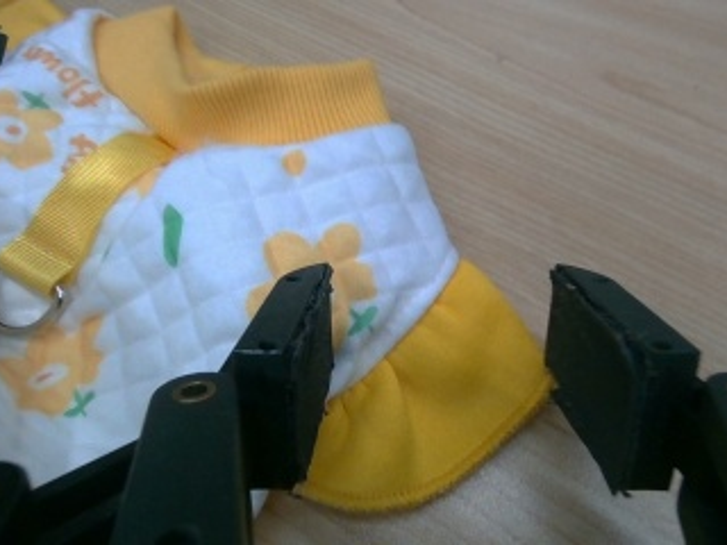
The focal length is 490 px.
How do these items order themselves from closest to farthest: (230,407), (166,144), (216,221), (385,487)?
(230,407)
(385,487)
(216,221)
(166,144)

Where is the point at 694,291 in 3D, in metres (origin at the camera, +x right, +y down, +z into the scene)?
(0.082, 0.005, 0.117)

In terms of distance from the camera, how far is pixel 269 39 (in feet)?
0.624

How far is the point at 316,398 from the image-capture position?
0.268 feet

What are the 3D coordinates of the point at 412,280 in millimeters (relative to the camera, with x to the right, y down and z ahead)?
(12, 2, 115)

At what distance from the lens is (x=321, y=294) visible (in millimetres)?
87

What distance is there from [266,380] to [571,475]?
7.0 centimetres

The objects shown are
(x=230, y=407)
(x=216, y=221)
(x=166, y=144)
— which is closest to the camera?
(x=230, y=407)

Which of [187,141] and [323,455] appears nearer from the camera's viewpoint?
[323,455]

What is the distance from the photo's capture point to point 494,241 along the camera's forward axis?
0.432 feet

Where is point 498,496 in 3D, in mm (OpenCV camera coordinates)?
(28, 46, 100)

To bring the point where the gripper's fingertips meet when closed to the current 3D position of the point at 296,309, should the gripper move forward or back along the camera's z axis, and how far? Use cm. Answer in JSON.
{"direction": "back", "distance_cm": 3.1}

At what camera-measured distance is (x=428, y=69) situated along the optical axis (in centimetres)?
17.1

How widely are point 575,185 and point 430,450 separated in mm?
86

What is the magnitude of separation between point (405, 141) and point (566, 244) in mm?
51

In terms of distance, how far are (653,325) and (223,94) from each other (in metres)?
0.119

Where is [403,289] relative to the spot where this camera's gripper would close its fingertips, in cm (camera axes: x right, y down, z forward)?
(-0.8, -0.5, 0.3)

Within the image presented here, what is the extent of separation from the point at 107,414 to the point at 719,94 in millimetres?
191

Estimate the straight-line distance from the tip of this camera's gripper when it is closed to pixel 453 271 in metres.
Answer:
0.012

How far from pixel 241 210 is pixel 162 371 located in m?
0.044

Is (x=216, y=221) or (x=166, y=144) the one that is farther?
(x=166, y=144)

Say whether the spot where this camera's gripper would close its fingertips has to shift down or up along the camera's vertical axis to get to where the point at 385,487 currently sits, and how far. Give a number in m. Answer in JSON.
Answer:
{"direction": "down", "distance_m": 0.036}

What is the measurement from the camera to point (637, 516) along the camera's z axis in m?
0.094

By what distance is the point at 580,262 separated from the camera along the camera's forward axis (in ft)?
0.410

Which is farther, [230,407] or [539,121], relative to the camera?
[539,121]

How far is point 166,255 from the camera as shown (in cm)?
12.1

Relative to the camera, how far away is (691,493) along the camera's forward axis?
0.064 meters
